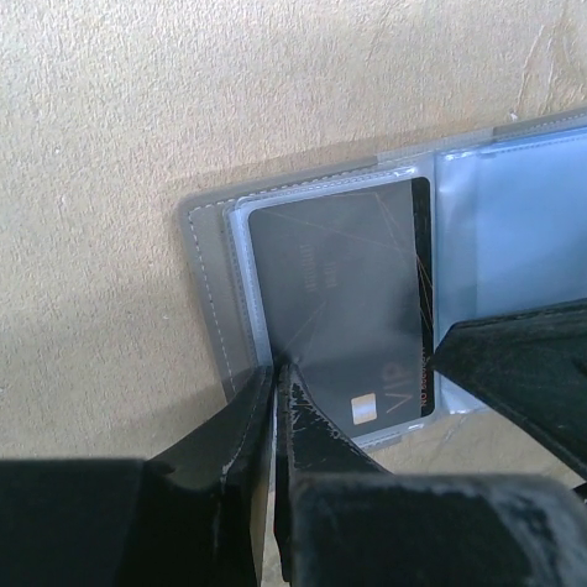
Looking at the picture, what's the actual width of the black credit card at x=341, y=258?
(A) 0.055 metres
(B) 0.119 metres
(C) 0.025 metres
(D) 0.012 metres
A

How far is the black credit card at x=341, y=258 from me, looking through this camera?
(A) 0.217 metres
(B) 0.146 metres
B

